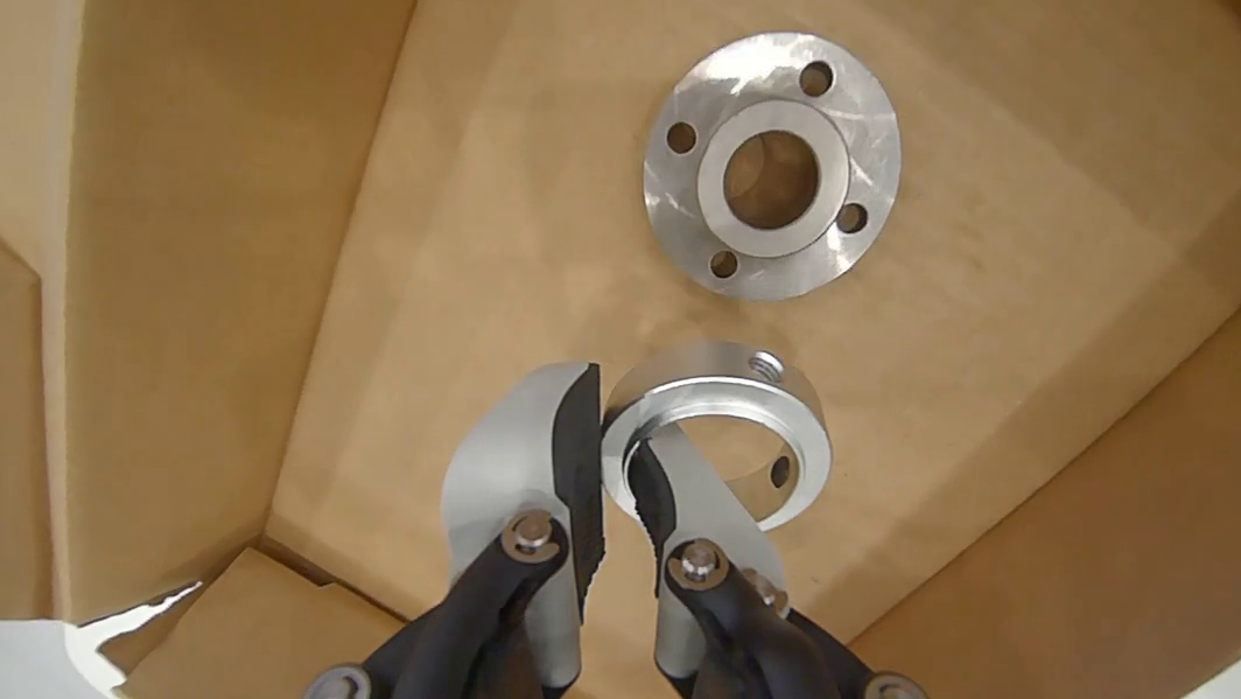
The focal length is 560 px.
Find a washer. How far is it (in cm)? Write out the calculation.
Pixel: (792, 84)
Edges: (772, 33), (772, 299)
Apparent span = 299 − 33 = 266 px
Actual span ≈ 5.5 cm
Depth = focal length × actual span ÷ apparent span = 560 × 5.5 ÷ 266 = 11.6 cm
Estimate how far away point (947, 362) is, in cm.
13.8
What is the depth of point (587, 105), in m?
0.13
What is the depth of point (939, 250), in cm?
12.7
